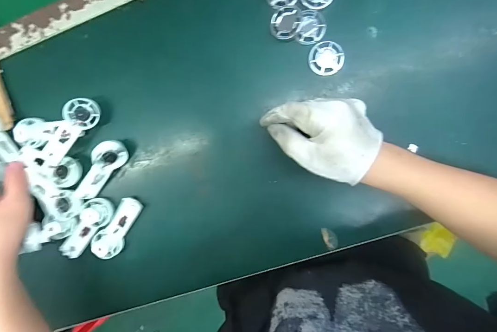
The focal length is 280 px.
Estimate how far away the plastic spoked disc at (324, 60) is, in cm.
34.6
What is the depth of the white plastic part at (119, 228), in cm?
38.6
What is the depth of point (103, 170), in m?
0.373
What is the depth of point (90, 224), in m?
0.382
